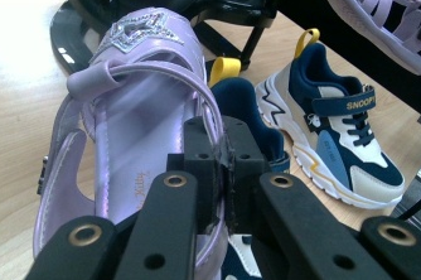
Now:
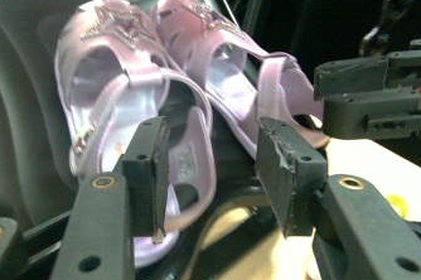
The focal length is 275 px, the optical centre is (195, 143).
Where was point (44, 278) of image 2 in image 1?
on the gripper
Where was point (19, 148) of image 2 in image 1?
out of view
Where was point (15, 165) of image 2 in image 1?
out of view
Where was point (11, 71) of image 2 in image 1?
out of view
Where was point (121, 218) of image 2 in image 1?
on the gripper
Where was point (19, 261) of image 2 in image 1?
on the gripper
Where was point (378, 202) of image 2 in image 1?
on the gripper
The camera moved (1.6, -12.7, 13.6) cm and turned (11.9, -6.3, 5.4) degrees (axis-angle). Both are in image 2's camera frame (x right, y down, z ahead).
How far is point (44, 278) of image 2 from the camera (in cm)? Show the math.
Match in image 1: it moves with the camera, so can't triangulate
Depth by eye ≈ 6.2 cm
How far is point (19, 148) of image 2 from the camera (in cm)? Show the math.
Match in image 1: out of view, so can't triangulate
Depth by eye ≈ 15.9 cm
